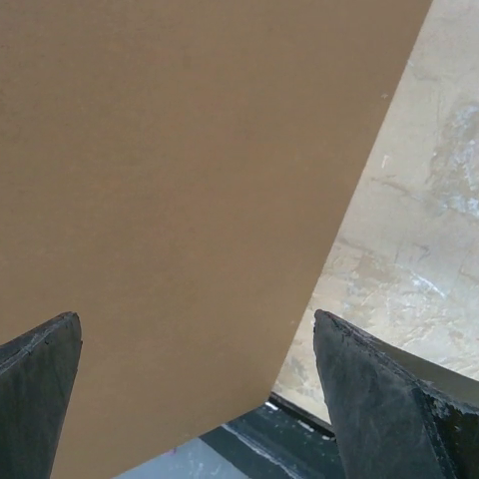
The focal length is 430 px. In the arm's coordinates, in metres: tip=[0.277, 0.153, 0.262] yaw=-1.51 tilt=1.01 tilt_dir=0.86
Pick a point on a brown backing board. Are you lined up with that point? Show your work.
Brown backing board: at (173, 119)
Where the gripper would land, going straight down: (455, 241)
Gap right in the image ≈ -0.068 m
Gap up in the image ≈ 0.075 m
Image right, in the arm's axes = (cos(yaw), sin(yaw)) = (cos(-1.51), sin(-1.51)) = (0.061, -0.998)
Image up, in the arm's axes = (-sin(yaw), cos(yaw)) = (0.998, 0.061)
Move = gap right × image right + gap up × image up = -0.068 × (0.061, -0.998) + 0.075 × (0.998, 0.061) = (0.071, 0.072) m
Goal = tip + move = (0.277, 0.153) + (0.071, 0.072) = (0.348, 0.225) m
Distance to move = √(0.071² + 0.072²) = 0.101 m
Lined up (within 0.02 m)? 0.101 ≥ 0.02, so no
